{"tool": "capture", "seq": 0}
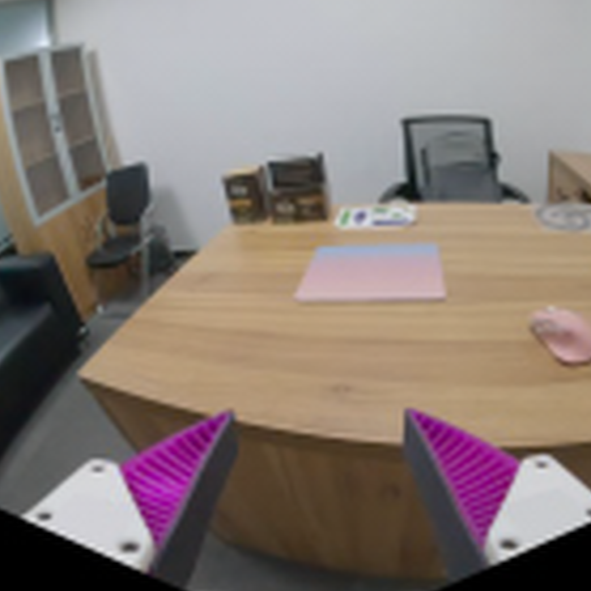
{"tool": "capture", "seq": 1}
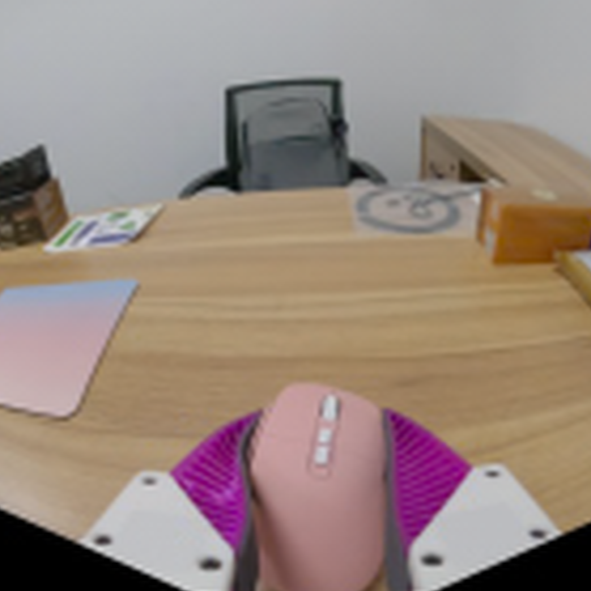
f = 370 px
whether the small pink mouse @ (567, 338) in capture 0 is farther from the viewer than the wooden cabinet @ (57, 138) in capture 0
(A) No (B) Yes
A
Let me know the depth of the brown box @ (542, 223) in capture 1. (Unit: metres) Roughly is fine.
0.4 meters.
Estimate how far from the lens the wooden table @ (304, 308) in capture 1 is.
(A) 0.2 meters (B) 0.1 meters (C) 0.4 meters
C
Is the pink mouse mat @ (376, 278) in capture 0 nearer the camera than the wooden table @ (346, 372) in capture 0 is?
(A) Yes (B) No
B
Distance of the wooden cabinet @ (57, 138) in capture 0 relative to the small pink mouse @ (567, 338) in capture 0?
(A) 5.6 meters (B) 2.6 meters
B
